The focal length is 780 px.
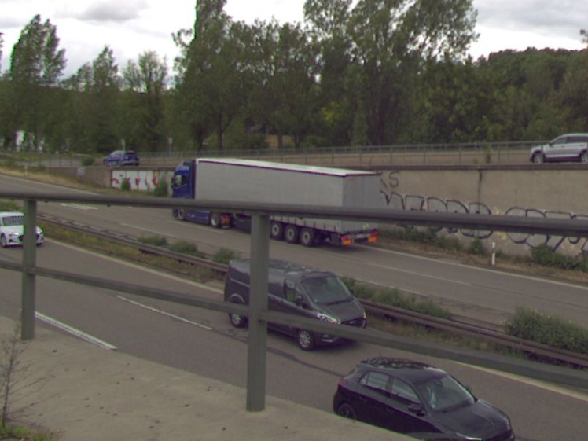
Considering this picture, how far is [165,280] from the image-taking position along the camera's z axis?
33383mm

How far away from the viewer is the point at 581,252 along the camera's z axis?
36027 mm

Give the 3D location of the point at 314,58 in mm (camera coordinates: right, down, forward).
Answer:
(1688, -12761, 63065)

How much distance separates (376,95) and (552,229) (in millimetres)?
30380

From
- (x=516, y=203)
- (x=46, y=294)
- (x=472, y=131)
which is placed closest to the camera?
(x=46, y=294)

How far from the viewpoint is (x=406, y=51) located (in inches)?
2499

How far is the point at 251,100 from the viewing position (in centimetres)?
6212

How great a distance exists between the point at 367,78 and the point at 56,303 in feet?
124

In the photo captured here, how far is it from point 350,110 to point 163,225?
28080mm

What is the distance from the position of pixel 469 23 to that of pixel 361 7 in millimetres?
10832

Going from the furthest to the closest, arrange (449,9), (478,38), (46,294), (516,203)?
(478,38) > (449,9) > (516,203) > (46,294)

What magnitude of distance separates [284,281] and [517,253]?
17.1 meters

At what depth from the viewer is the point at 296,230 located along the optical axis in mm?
42745

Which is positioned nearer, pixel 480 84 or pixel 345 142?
pixel 480 84

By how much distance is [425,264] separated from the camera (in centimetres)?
3854

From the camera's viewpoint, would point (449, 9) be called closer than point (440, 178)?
No

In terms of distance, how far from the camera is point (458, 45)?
6441 cm

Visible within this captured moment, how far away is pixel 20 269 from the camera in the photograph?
1394 inches

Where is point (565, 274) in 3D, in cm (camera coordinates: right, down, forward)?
(1254, 247, 3540)

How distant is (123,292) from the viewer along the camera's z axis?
3125 centimetres

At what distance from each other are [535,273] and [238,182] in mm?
18452

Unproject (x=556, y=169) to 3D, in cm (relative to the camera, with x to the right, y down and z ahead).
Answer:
(1259, -232, 3643)

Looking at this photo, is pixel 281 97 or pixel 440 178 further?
pixel 281 97
